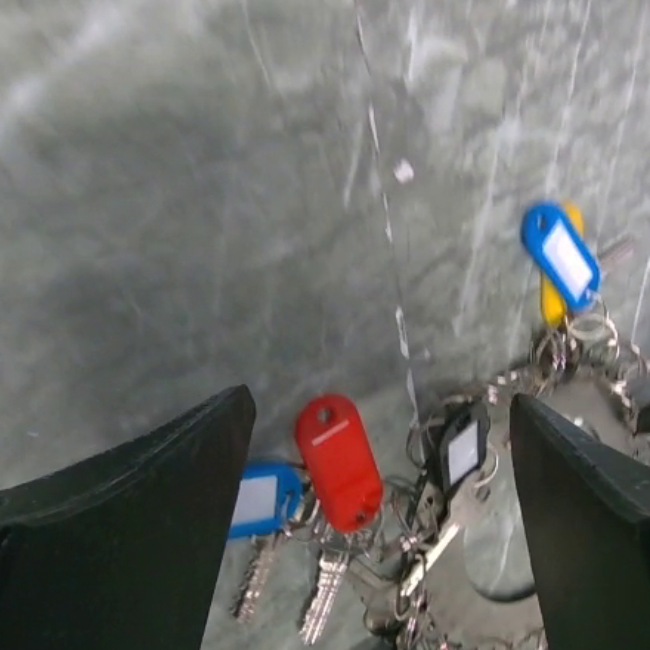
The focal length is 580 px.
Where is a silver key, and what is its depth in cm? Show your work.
Pixel: (266, 544)
Edges: (237, 620), (270, 534)
Size in the image = √((270 − 237)² + (620 − 534)²) = 92 px
Actual size ≈ 2.9 cm
Distance = focal length × actual size ÷ size in the image = 580 × 2.9 ÷ 92 = 18.3 cm
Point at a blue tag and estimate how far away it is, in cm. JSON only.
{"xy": [553, 240], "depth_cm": 21.2}
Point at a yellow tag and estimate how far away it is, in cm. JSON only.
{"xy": [553, 303], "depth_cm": 22.9}
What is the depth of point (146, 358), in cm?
14.8
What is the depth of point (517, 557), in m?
0.254
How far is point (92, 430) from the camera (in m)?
0.144
